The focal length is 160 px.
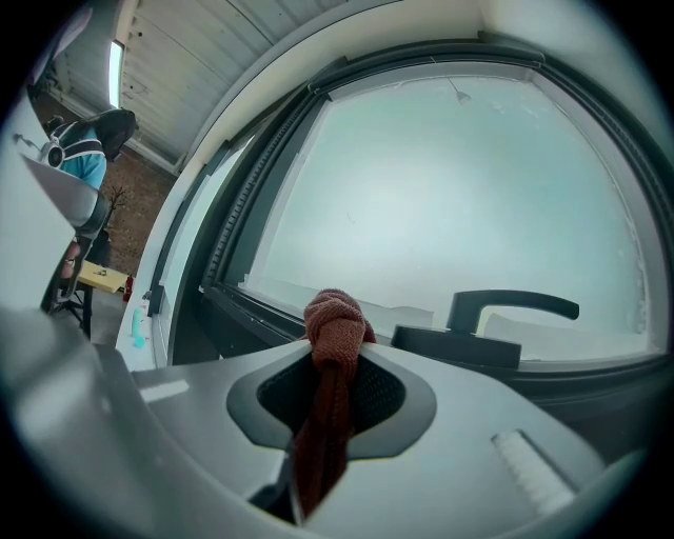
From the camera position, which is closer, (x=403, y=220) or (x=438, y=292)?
(x=438, y=292)

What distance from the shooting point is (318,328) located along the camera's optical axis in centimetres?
9.1

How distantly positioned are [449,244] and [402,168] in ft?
0.496

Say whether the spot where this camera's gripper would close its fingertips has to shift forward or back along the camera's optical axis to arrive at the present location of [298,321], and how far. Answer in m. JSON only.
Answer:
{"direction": "forward", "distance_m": 0.058}

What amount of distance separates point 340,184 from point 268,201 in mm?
187

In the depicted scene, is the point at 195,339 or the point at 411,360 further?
the point at 195,339

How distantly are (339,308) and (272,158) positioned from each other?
428 millimetres

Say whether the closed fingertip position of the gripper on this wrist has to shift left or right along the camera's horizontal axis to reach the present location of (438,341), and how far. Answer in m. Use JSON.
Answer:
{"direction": "right", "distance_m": 0.091}

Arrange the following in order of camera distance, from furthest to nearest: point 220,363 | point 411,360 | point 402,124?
point 402,124
point 411,360
point 220,363

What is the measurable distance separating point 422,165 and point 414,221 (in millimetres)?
109

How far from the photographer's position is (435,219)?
0.182 meters

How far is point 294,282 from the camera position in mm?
260

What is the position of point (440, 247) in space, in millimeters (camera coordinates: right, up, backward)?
(124, 21, -170)

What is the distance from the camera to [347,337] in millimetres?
83

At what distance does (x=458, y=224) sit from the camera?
0.166 metres

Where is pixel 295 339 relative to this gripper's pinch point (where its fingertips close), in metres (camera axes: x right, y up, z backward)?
(-0.032, -0.017, -0.033)

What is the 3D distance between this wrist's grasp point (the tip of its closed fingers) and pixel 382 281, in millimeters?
111

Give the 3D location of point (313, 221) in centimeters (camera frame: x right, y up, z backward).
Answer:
(-4.4, 8.1, -28.5)

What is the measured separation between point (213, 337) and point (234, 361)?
0.828 ft

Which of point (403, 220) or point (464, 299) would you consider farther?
point (403, 220)

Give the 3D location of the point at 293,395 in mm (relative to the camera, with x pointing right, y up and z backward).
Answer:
(-23, -70, -70)

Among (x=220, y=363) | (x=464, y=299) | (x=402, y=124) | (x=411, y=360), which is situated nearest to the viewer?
(x=220, y=363)

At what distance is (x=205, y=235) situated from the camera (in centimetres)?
27.9

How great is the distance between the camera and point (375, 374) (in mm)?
71

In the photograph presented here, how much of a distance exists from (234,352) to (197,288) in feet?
0.616

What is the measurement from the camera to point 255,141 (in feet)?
1.099

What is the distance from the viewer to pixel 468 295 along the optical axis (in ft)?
0.379
